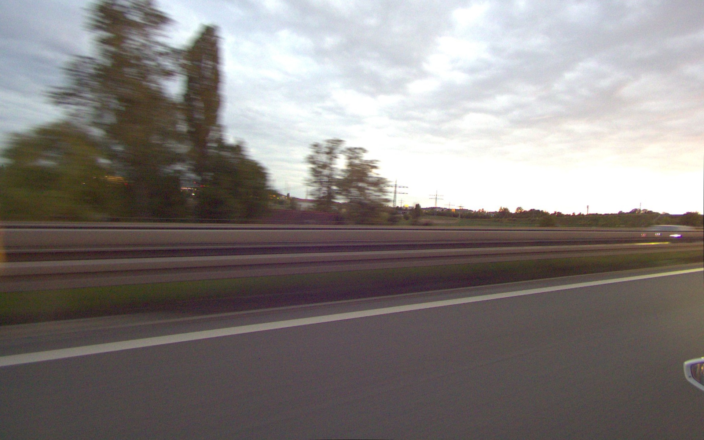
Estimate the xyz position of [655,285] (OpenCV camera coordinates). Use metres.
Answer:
(7.33, 1.47, 8.79)

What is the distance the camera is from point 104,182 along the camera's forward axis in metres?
41.5

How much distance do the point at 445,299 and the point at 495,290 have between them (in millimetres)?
1617

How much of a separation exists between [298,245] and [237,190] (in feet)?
128

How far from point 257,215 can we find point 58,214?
2170cm

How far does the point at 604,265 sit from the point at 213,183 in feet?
148

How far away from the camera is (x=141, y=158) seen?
45.7 metres

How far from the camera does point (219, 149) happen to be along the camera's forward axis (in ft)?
157

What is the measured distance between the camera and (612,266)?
11.6 m

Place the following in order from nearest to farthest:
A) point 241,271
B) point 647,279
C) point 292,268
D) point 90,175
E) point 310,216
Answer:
point 241,271, point 292,268, point 647,279, point 90,175, point 310,216

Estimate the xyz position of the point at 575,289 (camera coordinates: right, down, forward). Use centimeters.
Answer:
(478, 139, 780)

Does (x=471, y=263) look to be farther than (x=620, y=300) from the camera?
Yes

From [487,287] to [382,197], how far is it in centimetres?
4953

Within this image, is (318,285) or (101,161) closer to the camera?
(318,285)

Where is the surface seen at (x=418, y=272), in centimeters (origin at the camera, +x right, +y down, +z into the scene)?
(150, 113, 840)

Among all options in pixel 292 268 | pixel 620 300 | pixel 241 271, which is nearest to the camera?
pixel 241 271

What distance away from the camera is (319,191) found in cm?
6637

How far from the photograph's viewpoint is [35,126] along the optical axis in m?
40.1

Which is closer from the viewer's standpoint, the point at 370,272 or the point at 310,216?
the point at 370,272

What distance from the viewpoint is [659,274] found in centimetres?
1060

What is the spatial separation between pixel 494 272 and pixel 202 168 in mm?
55229

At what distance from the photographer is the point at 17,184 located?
3502 cm

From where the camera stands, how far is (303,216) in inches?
2178
